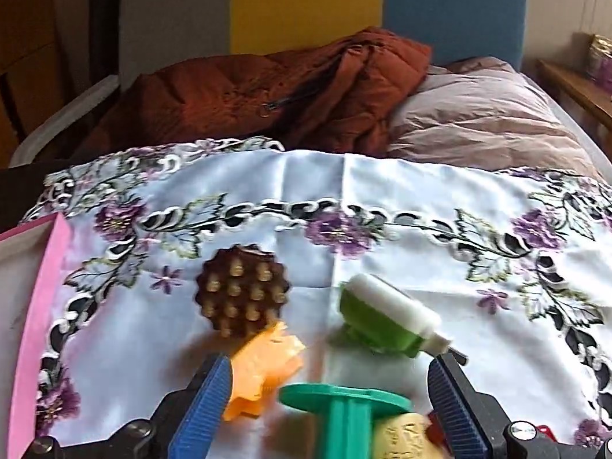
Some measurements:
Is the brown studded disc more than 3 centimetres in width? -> yes
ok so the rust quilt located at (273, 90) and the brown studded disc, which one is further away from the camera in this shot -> I'd go with the rust quilt.
